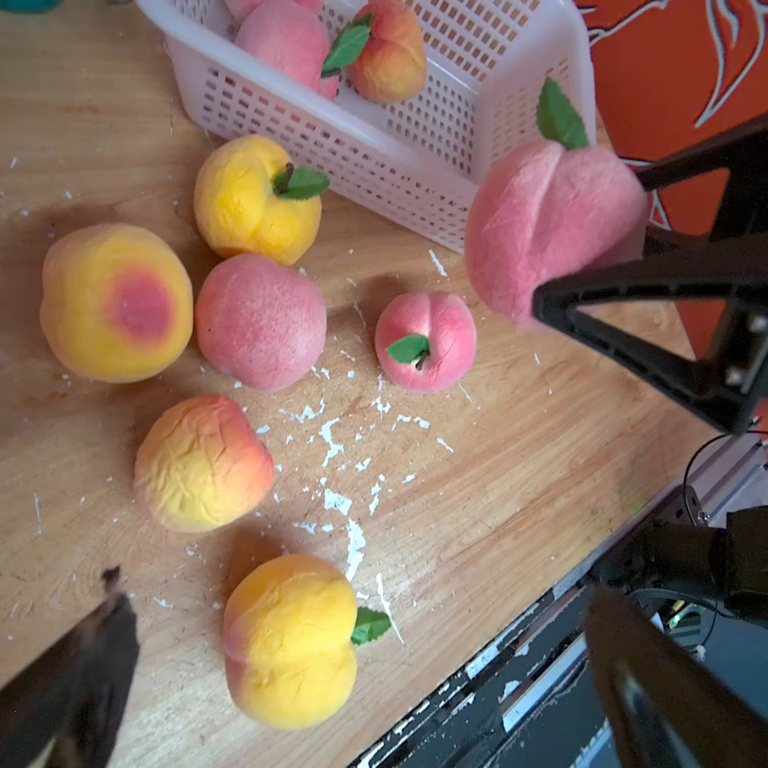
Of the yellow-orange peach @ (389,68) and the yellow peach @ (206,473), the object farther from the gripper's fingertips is the yellow-orange peach.
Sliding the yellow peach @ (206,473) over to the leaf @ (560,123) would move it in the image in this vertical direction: up.
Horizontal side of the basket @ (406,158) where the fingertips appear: left
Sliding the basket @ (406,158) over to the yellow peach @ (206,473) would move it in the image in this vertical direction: down.
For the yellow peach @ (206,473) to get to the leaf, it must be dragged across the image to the right.
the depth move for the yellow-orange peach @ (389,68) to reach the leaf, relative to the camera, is closer
